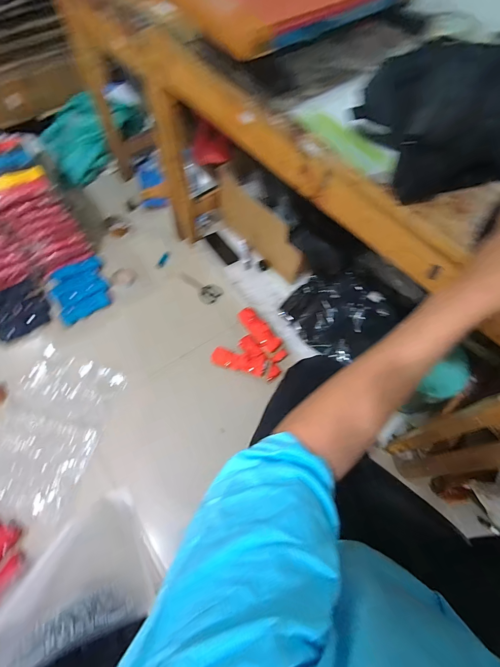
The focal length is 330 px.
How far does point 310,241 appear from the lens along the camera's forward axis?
3.170 ft

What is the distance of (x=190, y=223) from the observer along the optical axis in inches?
49.55

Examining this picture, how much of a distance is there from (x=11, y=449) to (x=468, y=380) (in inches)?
55.03

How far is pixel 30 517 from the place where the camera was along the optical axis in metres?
0.940

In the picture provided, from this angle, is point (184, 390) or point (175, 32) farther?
point (184, 390)

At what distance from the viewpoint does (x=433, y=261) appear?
0.532 metres

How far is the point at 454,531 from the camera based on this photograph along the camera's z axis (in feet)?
1.940

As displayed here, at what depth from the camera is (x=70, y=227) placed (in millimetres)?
1187

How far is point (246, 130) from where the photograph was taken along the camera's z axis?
0.683m

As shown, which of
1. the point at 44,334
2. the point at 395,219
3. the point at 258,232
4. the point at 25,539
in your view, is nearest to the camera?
the point at 395,219

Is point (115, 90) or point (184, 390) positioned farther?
point (115, 90)

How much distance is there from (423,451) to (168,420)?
83.0 cm

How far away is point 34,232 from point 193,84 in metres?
0.763

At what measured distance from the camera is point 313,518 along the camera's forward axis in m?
0.257

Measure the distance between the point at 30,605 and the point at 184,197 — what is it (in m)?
1.267

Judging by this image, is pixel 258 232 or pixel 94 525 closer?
pixel 94 525

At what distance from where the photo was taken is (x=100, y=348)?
126.0 centimetres

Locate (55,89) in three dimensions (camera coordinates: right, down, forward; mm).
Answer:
(-855, -1073, 1438)

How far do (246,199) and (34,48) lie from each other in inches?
41.54

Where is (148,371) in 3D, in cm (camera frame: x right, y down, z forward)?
(-35.6, 13.4, 114.6)

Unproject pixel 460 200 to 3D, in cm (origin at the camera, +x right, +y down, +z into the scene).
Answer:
(33.2, -21.0, 51.7)

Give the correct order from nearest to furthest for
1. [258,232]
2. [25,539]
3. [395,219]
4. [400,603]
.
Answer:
[400,603], [395,219], [25,539], [258,232]

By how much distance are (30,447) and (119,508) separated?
34.7 centimetres
